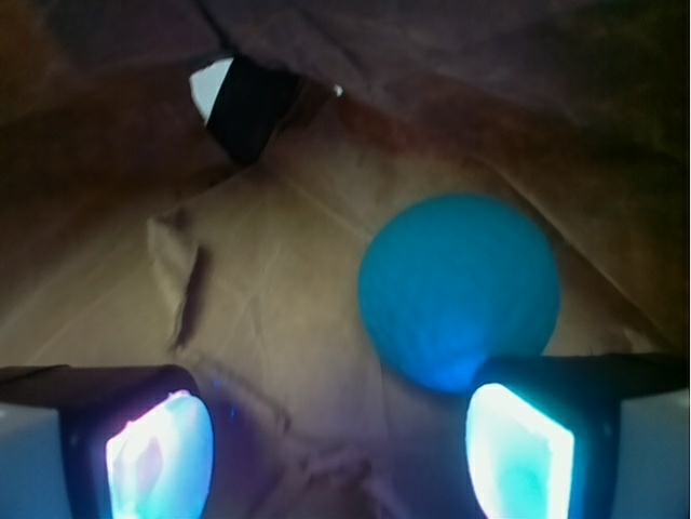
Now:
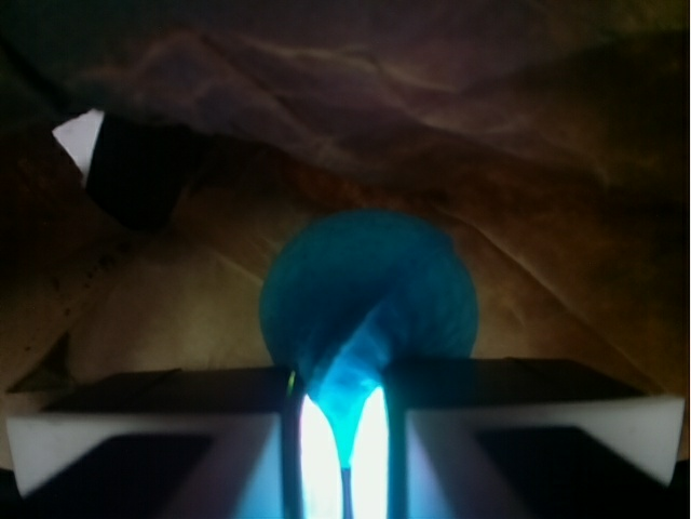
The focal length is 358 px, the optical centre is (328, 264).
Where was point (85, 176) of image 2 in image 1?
[207, 117]
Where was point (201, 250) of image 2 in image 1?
[282, 180]
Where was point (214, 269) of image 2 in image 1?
[291, 195]
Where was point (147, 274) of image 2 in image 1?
[243, 193]
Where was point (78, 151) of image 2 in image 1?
[204, 99]
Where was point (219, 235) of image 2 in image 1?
[297, 169]
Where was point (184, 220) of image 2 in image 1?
[272, 157]
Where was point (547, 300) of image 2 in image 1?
[552, 233]
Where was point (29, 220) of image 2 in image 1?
[164, 146]
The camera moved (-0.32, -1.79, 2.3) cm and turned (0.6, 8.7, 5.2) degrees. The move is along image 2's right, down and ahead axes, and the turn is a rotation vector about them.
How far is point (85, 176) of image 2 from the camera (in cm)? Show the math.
In image 1: (207, 117)
Lens distortion: too large to triangulate
Estimated depth ≈ 6.8 cm
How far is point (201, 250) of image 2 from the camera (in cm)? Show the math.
In image 1: (282, 180)
Lens distortion: small
Without the rotation = (282, 180) rotated by (-0.6, -8.7, -5.2) degrees = (218, 188)
Shift in y = 188 - 250 = -62 px
Pixels from centre = 188 - 264 = -76 px
Depth = (focal length * move down - pixels from centre * move ahead) / shift = (358 * (-1.79) - (-76) * 2.3) / (-62) = (-640.82 - (-174.8)) / (-62) = -466.02 / (-62) = 7.5 cm
